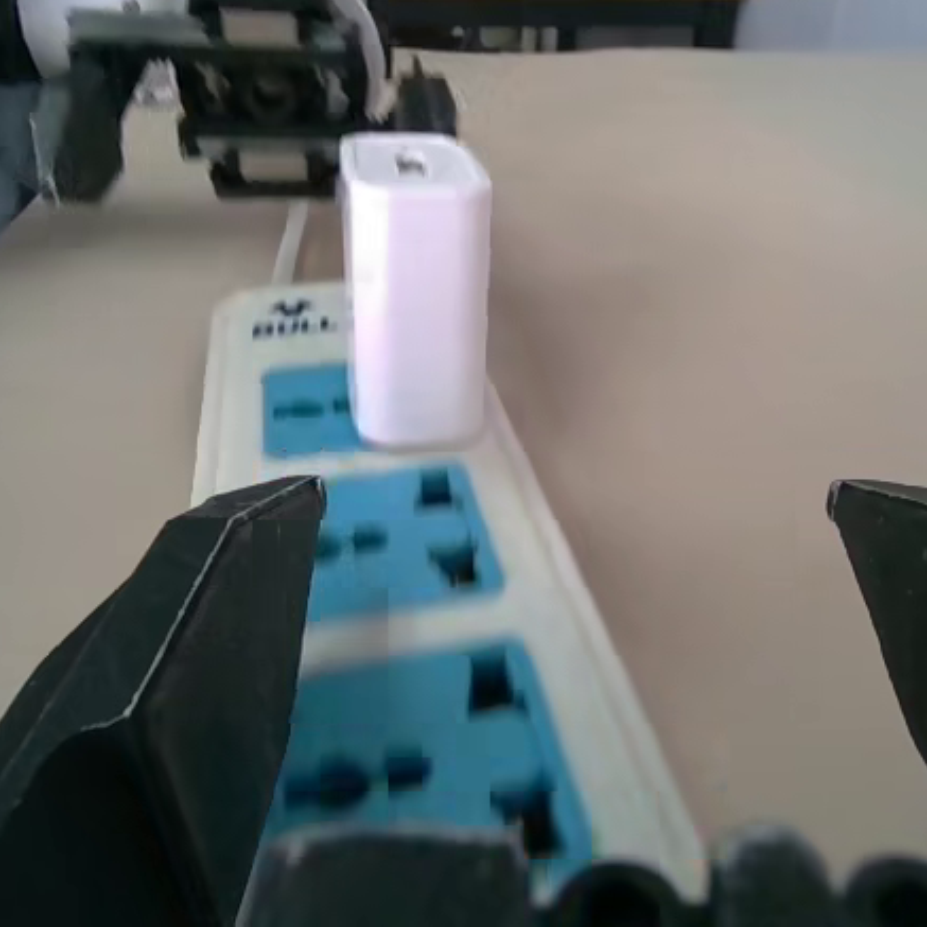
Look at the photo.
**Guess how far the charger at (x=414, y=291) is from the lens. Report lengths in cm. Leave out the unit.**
14.9

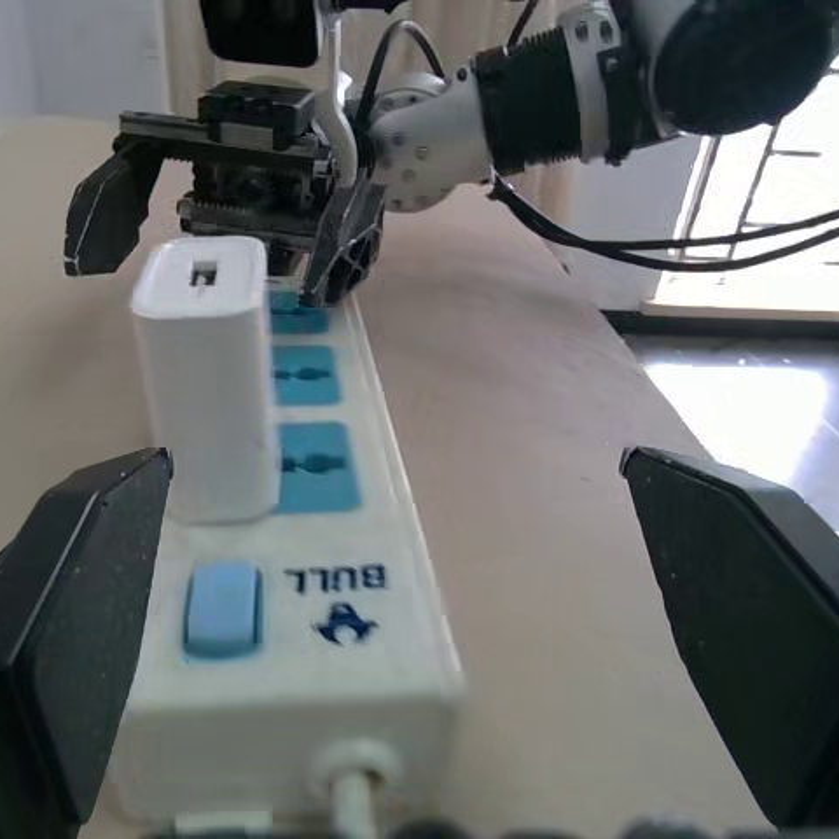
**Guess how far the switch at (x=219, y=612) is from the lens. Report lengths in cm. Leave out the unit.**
11.7

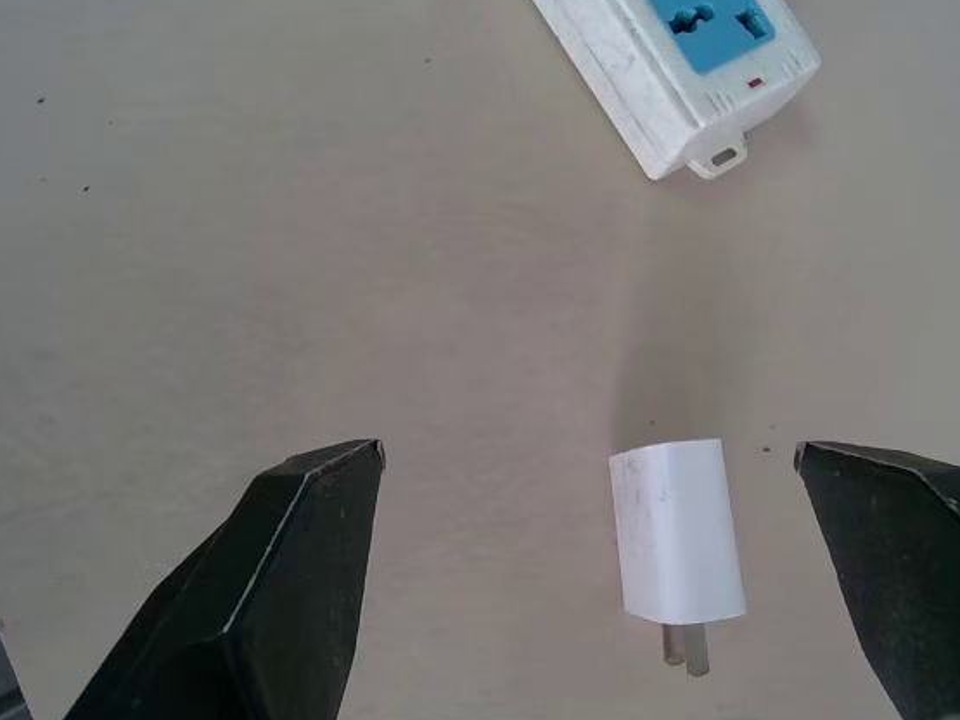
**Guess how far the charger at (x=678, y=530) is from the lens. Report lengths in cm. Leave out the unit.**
18.9

